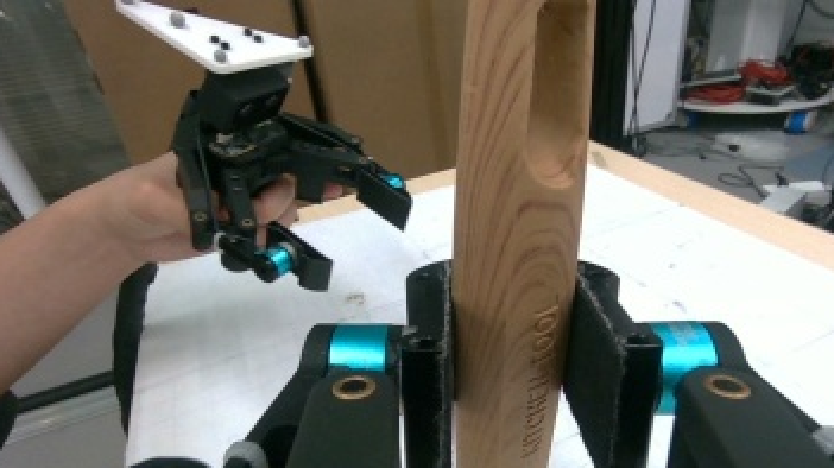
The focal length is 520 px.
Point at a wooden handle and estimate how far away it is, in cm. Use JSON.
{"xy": [528, 41], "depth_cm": 7.2}
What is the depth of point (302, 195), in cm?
32.7
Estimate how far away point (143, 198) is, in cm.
30.7
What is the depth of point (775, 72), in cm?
249.8
